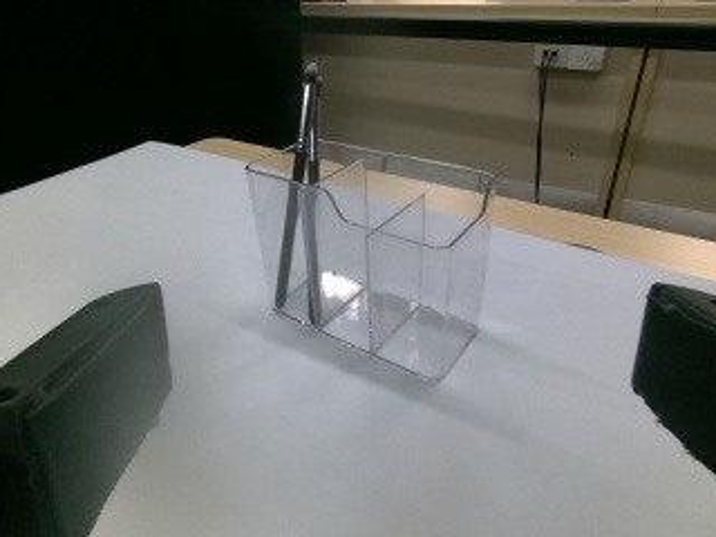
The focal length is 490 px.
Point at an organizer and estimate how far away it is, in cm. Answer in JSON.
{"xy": [379, 245], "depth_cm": 23.7}
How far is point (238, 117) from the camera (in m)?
1.22
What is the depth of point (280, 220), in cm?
27.4
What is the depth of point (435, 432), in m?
0.24
